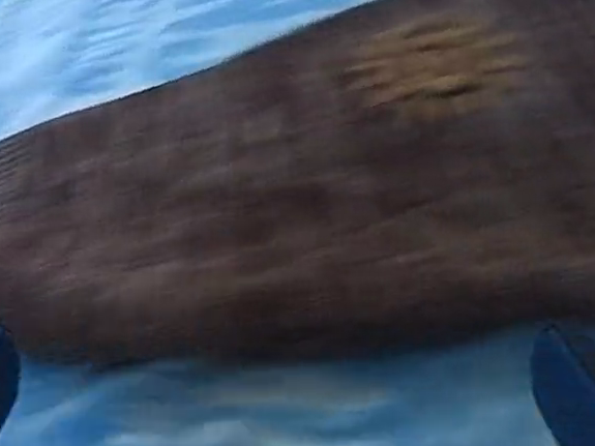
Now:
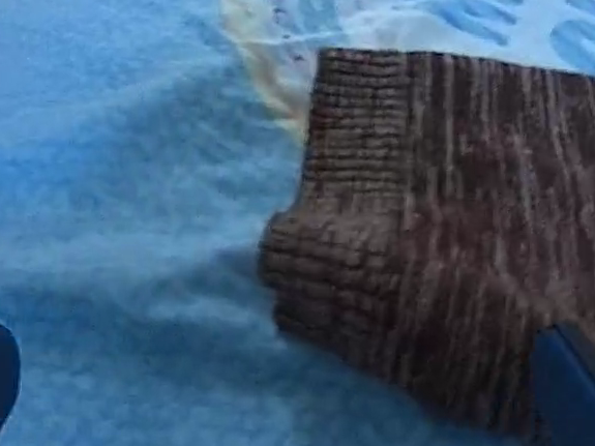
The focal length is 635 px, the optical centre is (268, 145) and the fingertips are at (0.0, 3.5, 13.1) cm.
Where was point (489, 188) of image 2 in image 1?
[65, 203]
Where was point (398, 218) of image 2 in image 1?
out of view
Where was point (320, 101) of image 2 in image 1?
out of view
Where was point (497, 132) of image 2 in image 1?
[74, 162]
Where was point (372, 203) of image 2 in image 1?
out of view
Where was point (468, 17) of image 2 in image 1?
[87, 81]
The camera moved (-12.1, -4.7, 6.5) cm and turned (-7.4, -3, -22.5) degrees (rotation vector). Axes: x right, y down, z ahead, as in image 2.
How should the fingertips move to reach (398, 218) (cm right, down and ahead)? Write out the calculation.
Match in image 1: out of view, so can't triangulate
Depth by eye ≈ 15.1 cm
Right of the camera = (x - centre x) · depth / focal length = (398 - 268) · 15.1 / 635 = 3.1 cm
Down from the camera = (y - centre y) · depth / focal length = (218 - 145) · 15.1 / 635 = 1.7 cm
Offset = (right, down, depth) - fingertips = (3.1, 1.7, 15.1) - (0.0, 3.5, 13.1) = (3.1, -1.8, 2.0) cm
Would closing now pinch that exact spot? no
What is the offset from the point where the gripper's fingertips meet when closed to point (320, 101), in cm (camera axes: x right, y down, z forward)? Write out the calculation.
Match in image 1: out of view, so can't triangulate
Depth by eye ≈ 18.9 cm
Right of the camera = (x - centre x) · depth / focal length = (320 - 268) · 18.9 / 635 = 1.5 cm
Down from the camera = (y - centre y) · depth / focal length = (101 - 145) · 18.9 / 635 = -1.3 cm
Offset = (right, down, depth) - fingertips = (1.5, -1.3, 18.9) - (0.0, 3.5, 13.1) = (1.5, -4.8, 5.8) cm
Would closing now pinch that exact spot? no
